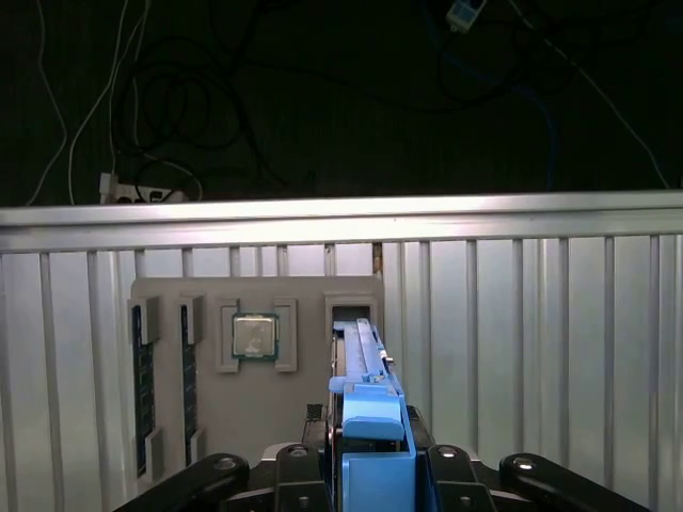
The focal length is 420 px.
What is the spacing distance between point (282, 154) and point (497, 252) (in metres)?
0.916

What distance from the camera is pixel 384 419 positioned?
4.73 inches

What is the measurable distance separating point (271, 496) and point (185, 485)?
0.064ft

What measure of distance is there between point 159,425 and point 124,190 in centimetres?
98.6

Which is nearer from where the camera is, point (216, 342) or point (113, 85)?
point (216, 342)

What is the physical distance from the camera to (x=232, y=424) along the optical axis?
35.0cm

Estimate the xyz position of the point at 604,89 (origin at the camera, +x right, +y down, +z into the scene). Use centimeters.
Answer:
(74.9, -49.1, 118.7)

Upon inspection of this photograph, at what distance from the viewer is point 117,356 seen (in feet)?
1.167

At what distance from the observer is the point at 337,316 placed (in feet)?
1.111

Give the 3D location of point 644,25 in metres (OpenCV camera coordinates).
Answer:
(0.852, -0.666, 1.176)

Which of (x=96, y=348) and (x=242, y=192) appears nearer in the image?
(x=96, y=348)

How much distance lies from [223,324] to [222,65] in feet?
3.413

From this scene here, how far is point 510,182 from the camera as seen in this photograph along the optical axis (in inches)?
47.12

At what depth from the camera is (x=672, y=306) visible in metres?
0.363

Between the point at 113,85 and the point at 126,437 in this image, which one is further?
the point at 113,85

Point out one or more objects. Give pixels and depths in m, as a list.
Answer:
- disk (361, 357): 0.183 m
- tray (308, 293): 0.348 m

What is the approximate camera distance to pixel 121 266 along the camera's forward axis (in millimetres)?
352

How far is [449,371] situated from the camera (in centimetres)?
36.2
